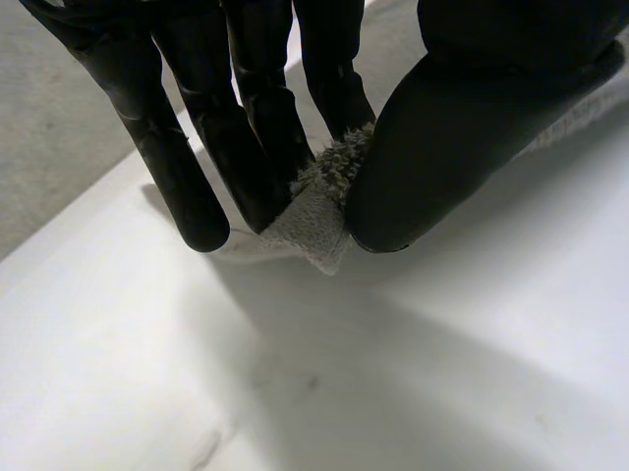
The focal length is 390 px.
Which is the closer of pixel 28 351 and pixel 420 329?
pixel 420 329

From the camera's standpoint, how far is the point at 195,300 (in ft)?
0.805

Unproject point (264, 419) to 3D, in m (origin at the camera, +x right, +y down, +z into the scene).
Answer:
(-0.021, 0.077, 0.163)

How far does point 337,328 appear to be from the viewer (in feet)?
0.586

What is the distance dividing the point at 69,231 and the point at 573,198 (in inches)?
21.11

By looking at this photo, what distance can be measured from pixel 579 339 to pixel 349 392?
8.5 cm

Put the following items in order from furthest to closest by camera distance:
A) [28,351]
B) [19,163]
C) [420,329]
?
[19,163] > [28,351] > [420,329]

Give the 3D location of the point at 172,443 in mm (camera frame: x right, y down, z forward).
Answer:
(-66, 95, 177)

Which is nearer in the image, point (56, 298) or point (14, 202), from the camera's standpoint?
point (56, 298)

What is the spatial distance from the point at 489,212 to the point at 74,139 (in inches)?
24.53

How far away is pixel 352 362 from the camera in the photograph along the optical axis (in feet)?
0.534

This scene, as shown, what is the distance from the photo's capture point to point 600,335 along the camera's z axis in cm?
12.9

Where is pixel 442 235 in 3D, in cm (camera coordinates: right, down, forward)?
(6.2, -0.2, 18.7)

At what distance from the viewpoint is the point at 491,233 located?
0.176 meters

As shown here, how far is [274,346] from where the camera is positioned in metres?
0.188

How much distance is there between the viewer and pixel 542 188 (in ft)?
0.595

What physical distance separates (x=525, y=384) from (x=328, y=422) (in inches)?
2.85

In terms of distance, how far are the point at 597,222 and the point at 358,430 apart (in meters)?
0.129

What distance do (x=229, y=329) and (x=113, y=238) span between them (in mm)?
241

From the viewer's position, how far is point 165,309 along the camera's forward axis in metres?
0.254

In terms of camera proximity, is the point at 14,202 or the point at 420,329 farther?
the point at 14,202

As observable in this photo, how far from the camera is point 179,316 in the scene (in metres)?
0.242

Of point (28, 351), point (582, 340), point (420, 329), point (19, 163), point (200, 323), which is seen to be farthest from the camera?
point (19, 163)
